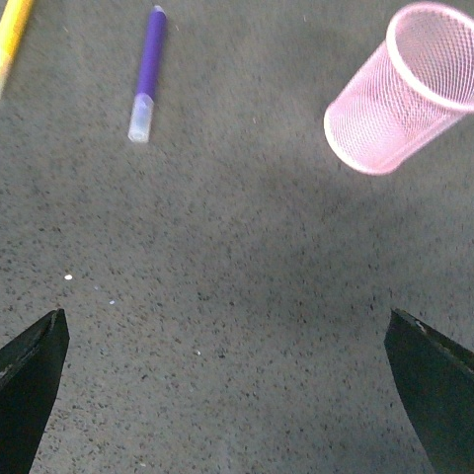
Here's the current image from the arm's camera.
The purple pen at (150, 61) sits on which side of the fingers, left or right? Left
if the hand moves 20 cm straight ahead, does it still fall short of the purple pen at (150, 61)
(yes/no) Yes
The purple pen at (150, 61) relative to the end effector axis, up/down, as seen from the wrist camera (centimetres)? Roughly is fine. Up 4 cm
